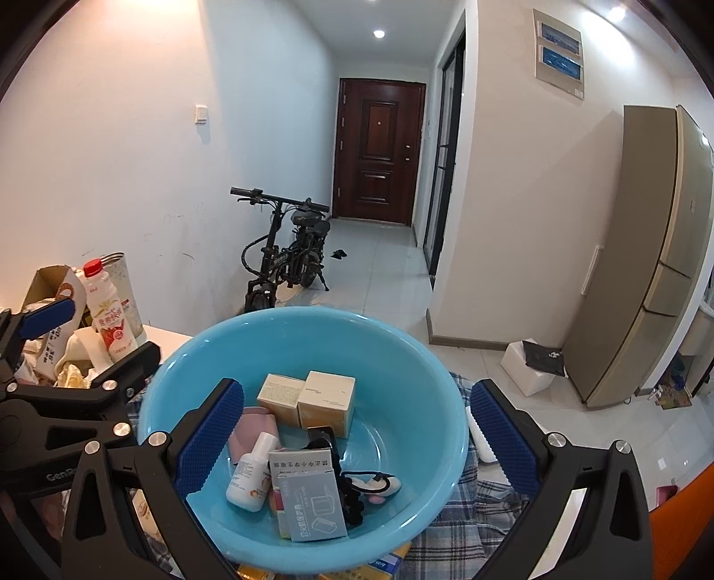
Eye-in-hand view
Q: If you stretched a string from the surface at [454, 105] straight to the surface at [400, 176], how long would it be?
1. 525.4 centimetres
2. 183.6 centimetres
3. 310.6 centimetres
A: 2
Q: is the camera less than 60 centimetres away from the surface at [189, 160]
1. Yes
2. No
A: 2
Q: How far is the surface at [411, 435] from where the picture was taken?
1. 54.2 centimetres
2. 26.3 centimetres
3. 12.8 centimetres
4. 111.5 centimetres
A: 2
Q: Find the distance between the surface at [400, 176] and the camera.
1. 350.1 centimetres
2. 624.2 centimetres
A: 1
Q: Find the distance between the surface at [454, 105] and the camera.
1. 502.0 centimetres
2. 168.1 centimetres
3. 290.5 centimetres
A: 2
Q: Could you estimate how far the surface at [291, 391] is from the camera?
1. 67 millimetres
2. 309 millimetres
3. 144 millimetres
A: 2
